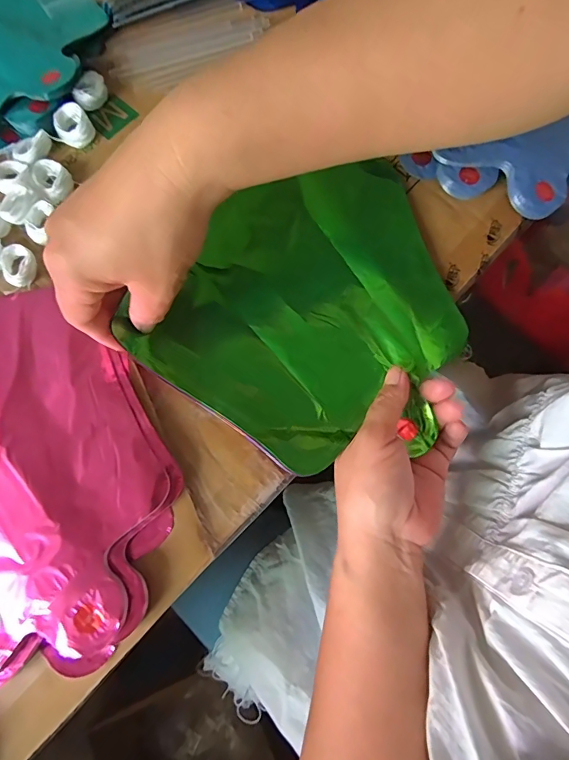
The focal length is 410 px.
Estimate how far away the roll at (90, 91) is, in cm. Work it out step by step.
Endpoints: (102, 76), (81, 107)
True size: about 3.0 cm
Apparent size = sqrt((102 - 81)^2 + (107 - 76)^2) = 37 px
Distance = focal length * true size / apparent size = 410 * 3.0 / 37 = 33.2 cm
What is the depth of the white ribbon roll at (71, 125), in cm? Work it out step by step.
Endpoints: (60, 106), (84, 148)
True size: about 3.7 cm
Apparent size = sqrt((84 - 60)^2 + (148 - 106)^2) = 48 px
Distance = focal length * true size / apparent size = 410 * 3.7 / 48 = 31.6 cm
